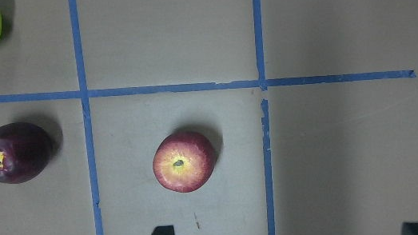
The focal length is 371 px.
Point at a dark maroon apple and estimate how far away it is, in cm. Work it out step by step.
Pixel: (23, 151)
Endpoints: (27, 122), (27, 180)
Size in the image = 180 - 122 = 58 px
True size ≈ 7.6 cm
Distance = focal length × true size / size in the image = 371 × 7.6 / 58 = 48.6 cm
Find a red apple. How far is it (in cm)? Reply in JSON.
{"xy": [183, 161], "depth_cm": 44.9}
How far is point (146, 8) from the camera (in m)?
0.484
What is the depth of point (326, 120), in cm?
50.3
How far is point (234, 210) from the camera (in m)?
0.518
